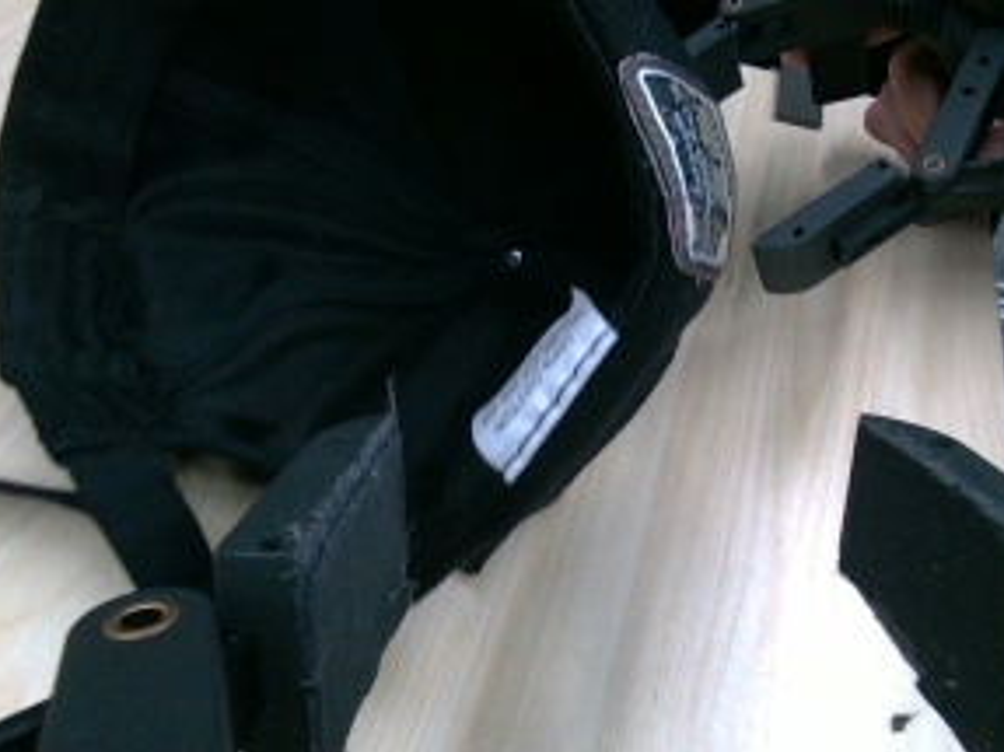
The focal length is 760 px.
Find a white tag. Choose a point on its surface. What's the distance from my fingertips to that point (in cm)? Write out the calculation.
Where the fingertips would meet: pixel (624, 470), depth ≈ 11.4 cm
White tag: pixel (515, 421), depth ≈ 12.1 cm
Ahead = object depth - fingertip depth = 12.1 - 11.4 = 0.7 cm
Right of the fingertips ≈ -1.7 cm
Down from the fingertips ≈ -0.7 cm
Total distance = √(ahead² + right² + down²) = √(0.7² + (-1.7)² + (-0.7)²) = 2.0 cm
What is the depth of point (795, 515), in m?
0.215
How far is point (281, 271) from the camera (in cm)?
24.1
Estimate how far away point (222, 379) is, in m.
0.214
